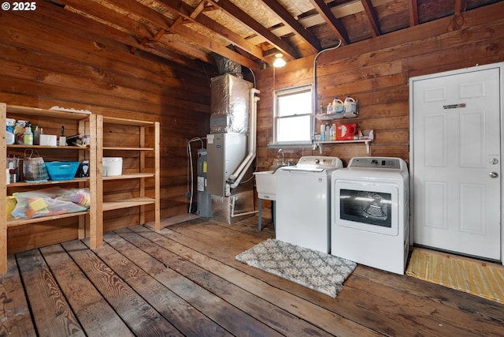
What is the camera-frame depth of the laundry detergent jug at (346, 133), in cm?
311.9
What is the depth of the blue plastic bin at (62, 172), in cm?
253.7
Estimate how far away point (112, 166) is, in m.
2.97
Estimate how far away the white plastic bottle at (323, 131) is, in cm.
330.5
